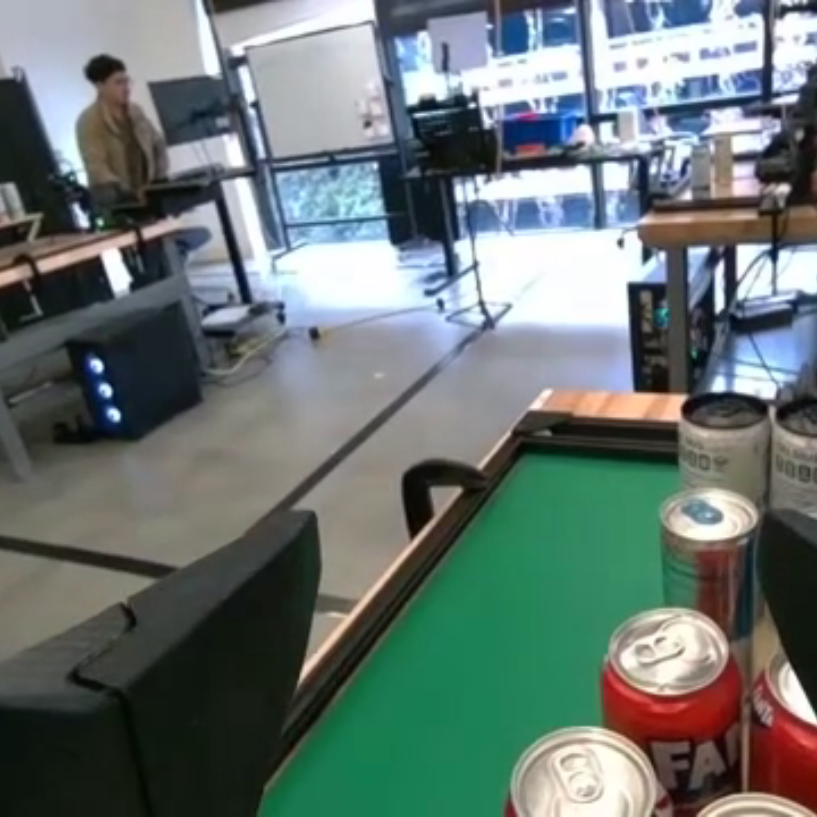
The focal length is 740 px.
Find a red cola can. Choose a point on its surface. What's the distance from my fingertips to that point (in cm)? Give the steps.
Where the fingertips would meet: pixel (538, 544), depth: about 11.0 cm
Red cola can: pixel (672, 688), depth: about 31.3 cm
Ahead = object depth - fingertip depth = 31.3 - 11.0 = 20.3 cm
Right of the fingertips: about 7.6 cm
Down from the fingertips: about 9.8 cm
Straight-line distance = sqrt(ahead^2 + right^2 + down^2) = sqrt(20.3^2 + 7.6^2 + 9.8^2) = 23.8 cm
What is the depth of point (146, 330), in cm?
368.5
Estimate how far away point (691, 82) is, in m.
3.986
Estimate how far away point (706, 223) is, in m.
1.822
